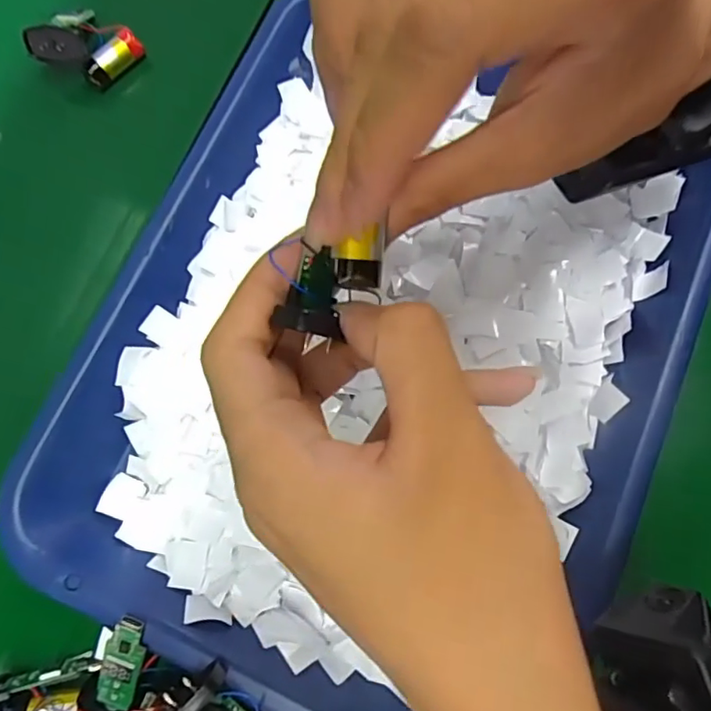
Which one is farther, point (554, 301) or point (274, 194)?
point (274, 194)

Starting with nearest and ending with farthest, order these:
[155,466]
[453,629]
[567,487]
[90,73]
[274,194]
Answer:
[453,629]
[567,487]
[155,466]
[274,194]
[90,73]

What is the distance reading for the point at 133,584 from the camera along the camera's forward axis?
23.6cm

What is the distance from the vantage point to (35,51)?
319 millimetres

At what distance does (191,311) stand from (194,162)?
74 mm

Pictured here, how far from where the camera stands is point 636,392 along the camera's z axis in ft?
0.776

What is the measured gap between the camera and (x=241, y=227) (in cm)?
29.0

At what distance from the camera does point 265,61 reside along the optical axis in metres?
0.280

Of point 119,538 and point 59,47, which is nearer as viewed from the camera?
point 119,538

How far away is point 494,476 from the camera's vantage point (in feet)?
0.422

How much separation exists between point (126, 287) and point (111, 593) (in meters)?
0.137

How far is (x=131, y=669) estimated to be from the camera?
218 millimetres

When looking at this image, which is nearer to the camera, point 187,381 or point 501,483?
point 501,483

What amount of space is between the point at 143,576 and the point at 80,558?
27 millimetres

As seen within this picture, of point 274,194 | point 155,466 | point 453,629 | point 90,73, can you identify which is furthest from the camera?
point 90,73

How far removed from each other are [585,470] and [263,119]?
23.5cm

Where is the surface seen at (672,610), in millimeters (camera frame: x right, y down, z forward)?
(94, 76, 162)

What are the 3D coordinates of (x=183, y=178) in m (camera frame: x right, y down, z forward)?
(-0.085, -0.087, 0.274)

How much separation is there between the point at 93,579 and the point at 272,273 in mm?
163

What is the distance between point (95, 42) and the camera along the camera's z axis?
0.333m

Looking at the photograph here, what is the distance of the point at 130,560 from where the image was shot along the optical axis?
246 millimetres

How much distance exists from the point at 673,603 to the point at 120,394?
0.238 meters

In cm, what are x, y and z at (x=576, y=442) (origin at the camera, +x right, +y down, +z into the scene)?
(9.7, 3.8, 24.1)
